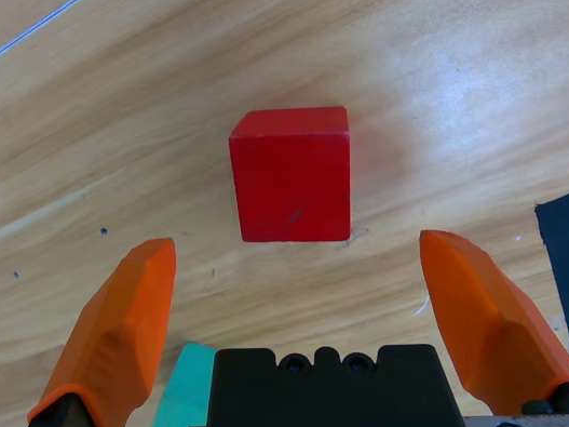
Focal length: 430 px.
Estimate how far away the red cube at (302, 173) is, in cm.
14.6
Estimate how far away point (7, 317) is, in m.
0.252
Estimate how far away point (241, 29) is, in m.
0.161
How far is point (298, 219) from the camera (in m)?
0.150
